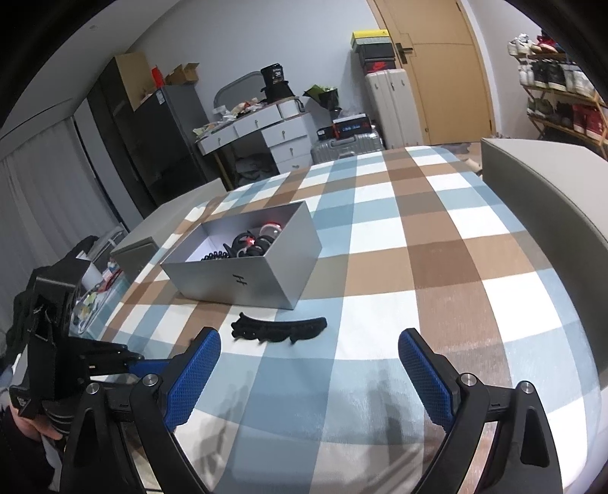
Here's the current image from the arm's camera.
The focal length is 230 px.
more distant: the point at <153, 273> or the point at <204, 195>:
the point at <204, 195>
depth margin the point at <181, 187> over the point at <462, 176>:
168.2 cm
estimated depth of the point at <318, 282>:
23.6 cm
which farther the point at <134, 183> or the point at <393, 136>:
the point at <134, 183>
